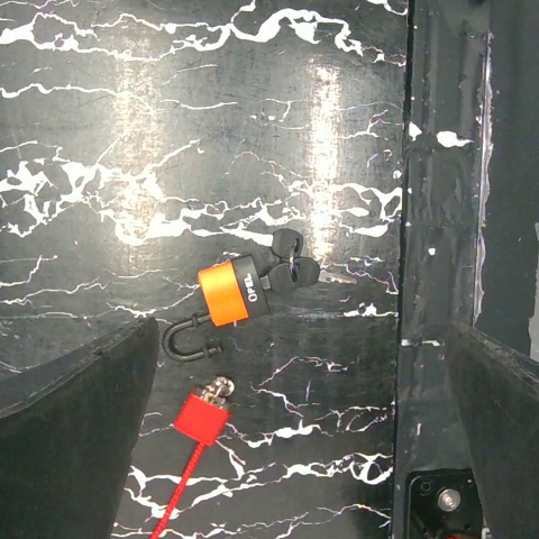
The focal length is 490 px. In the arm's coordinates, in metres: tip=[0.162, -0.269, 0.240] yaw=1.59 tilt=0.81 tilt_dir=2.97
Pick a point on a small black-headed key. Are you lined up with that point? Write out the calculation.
Small black-headed key: at (286, 238)
Spot straight below the gripper: (247, 276)
Offset right in the picture: about 0.031 m
Offset up in the picture: about 0.026 m
Picture right, in the arm's axes = (cos(yaw), sin(yaw)) = (cos(1.59), sin(1.59)) = (-0.019, 1.000)
Picture up, in the arm's axes = (-sin(yaw), cos(yaw)) = (-1.000, -0.019)
Move = offset right * picture right + offset up * picture up = 0.031 * (-0.019, 1.000) + 0.026 * (-1.000, -0.019) = (-0.027, 0.031) m
Goal = tip + move = (0.162, -0.269) + (-0.027, 0.031) = (0.135, -0.238) m
Length of the move = sqrt((-0.027)^2 + 0.031^2) = 0.041 m
Lined up (within 0.02 m)? 0.041 >= 0.02, so no
